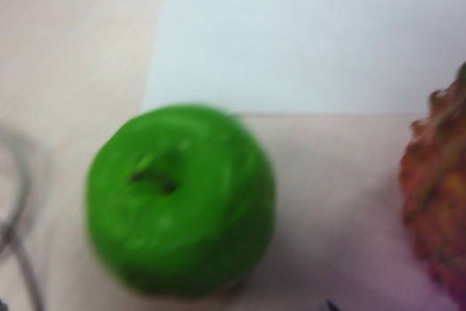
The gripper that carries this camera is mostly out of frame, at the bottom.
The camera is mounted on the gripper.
**Shift needed to aim at the pineapple, excluding any forward motion? In cm, please. Just the number. Count left and up as positive.**
[-8.7, +0.8]

**Robot self-check: advance 3 cm in gripper direction; still short of the apple? (yes/no)**
Yes

**Guess how far the pineapple is from the lens. In cm, please. Just the number.**
13.4

